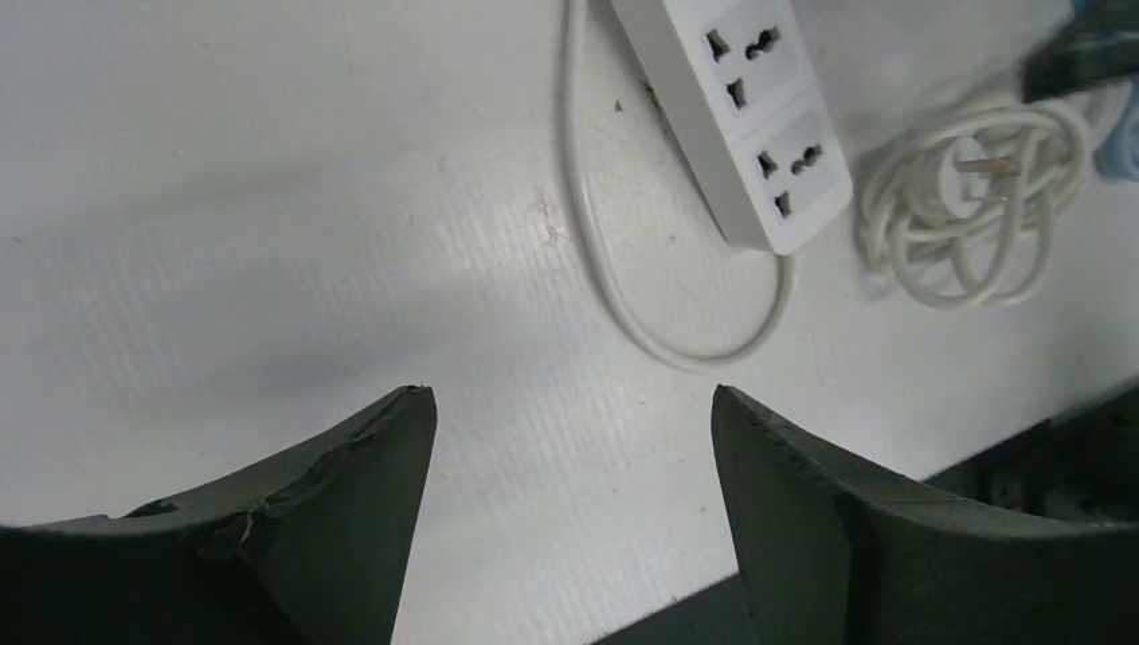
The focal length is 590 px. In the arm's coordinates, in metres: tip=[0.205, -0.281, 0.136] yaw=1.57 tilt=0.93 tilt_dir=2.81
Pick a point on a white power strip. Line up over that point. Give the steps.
White power strip: at (721, 53)
Spot straight below the gripper: (479, 370)
Offset right in the image ≈ 0.074 m
Offset up in the image ≈ 0.118 m
Image right, in the arm's axes = (cos(yaw), sin(yaw)) = (cos(1.57), sin(1.57)) = (0.001, 1.000)
Image up, in the arm's axes = (-sin(yaw), cos(yaw)) = (-1.000, 0.001)
Move = offset right × image right + offset up × image up = 0.074 × (0.001, 1.000) + 0.118 × (-1.000, 0.001) = (-0.118, 0.074) m
New position = tip + move = (0.205, -0.281) + (-0.118, 0.074) = (0.087, -0.207) m
Distance to move = √((-0.118)² + 0.074²) = 0.139 m
Already lined up (within 0.02 m)? 0.139 ≥ 0.02, so no
